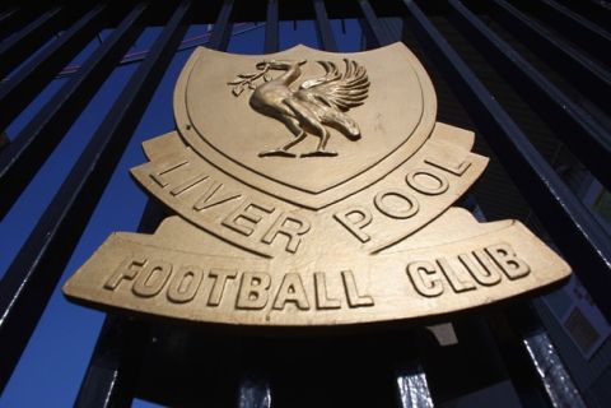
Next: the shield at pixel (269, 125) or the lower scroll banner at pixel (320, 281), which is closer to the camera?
the lower scroll banner
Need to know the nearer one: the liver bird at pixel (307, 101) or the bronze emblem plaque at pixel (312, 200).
the bronze emblem plaque
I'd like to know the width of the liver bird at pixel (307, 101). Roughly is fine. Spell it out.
eighteen centimetres
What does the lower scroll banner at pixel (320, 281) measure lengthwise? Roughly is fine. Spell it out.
fifty-one centimetres
